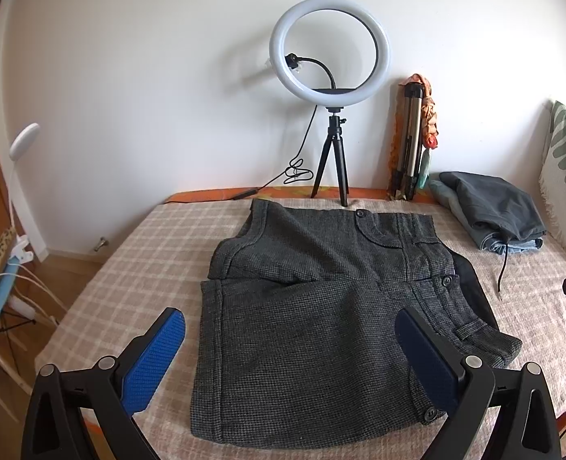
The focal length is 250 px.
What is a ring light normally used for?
It is used to give even lighting when taking photos or filming videos.

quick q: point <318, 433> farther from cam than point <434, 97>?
no

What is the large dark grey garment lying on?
It is lying on a checked cover.

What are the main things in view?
Dark grey garment, ring light, tripods, folded clothes, cushion, checked cover, gripper fingers

